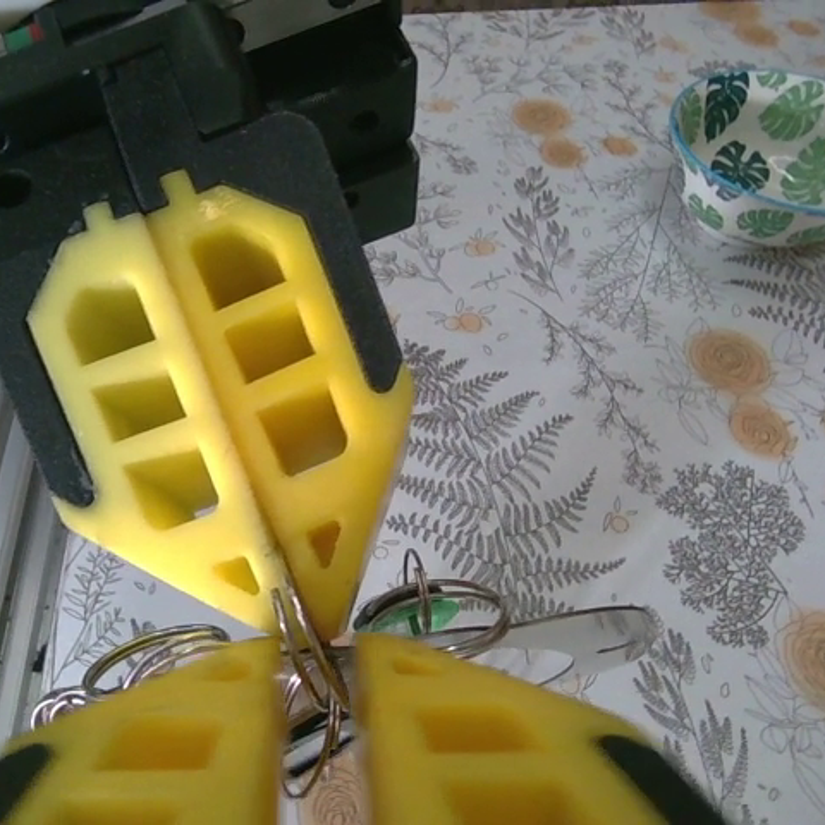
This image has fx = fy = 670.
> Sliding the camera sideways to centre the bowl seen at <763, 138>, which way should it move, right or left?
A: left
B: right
B
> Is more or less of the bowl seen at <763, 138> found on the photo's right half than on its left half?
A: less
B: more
B
